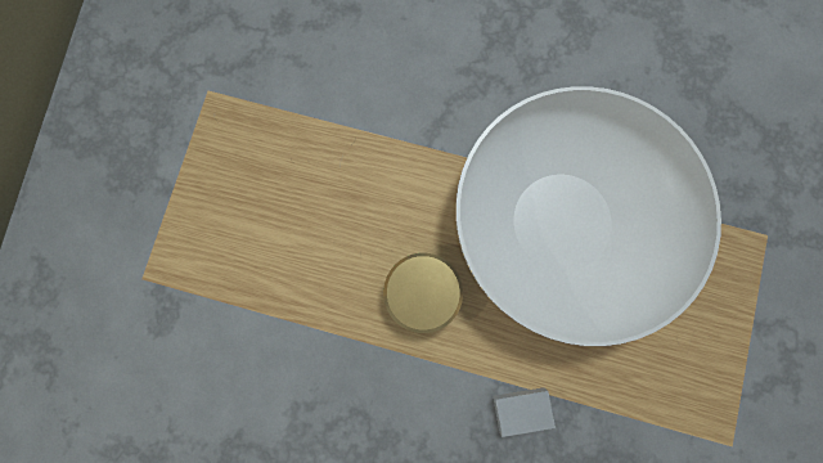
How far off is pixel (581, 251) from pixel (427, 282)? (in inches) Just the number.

7

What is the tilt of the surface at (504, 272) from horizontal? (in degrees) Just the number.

33

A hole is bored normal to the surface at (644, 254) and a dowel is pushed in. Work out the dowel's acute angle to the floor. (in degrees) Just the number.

59

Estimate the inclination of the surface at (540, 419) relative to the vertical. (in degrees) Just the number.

90

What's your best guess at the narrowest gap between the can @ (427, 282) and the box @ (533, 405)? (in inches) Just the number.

4

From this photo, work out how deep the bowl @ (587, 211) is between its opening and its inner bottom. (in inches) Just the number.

3

